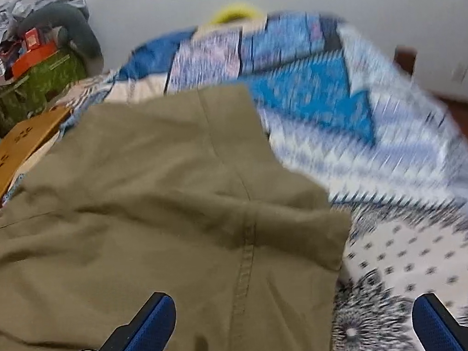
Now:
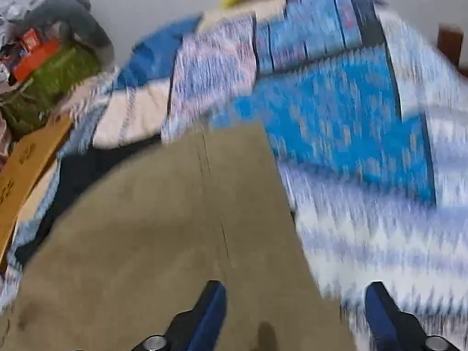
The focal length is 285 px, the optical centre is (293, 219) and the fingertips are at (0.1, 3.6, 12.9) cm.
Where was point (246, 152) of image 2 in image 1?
[234, 98]
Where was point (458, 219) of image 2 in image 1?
[395, 152]
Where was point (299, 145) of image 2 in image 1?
[273, 98]
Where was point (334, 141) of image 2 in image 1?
[298, 99]
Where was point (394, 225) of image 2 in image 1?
[343, 151]
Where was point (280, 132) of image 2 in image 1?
[259, 91]
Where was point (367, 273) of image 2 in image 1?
[323, 177]
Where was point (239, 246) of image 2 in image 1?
[227, 142]
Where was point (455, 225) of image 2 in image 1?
[393, 155]
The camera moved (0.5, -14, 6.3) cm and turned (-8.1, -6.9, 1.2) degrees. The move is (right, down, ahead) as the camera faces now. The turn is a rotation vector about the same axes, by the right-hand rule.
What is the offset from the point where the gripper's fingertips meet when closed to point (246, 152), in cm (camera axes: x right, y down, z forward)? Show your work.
Same point in image 1: (234, 98)
Lens distortion: too large to triangulate
Estimated depth ~ 25.3 cm
Right of the camera ~ -4.2 cm
Down from the camera ~ -6.1 cm
Offset = (right, down, depth) - fingertips = (-4.2, -6.1, 25.3) - (0.1, 3.6, 12.9) = (-4.3, -9.7, 12.4) cm
Between the fingers? no
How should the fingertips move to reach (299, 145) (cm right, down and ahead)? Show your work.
Same point in image 1: (273, 98)
Lens distortion: too large to triangulate
Estimated depth ~ 27.2 cm
Right of the camera ~ 0.7 cm
Down from the camera ~ -7.3 cm
Offset = (right, down, depth) - fingertips = (0.7, -7.3, 27.2) - (0.1, 3.6, 12.9) = (0.6, -10.9, 14.3) cm
Between the fingers? no
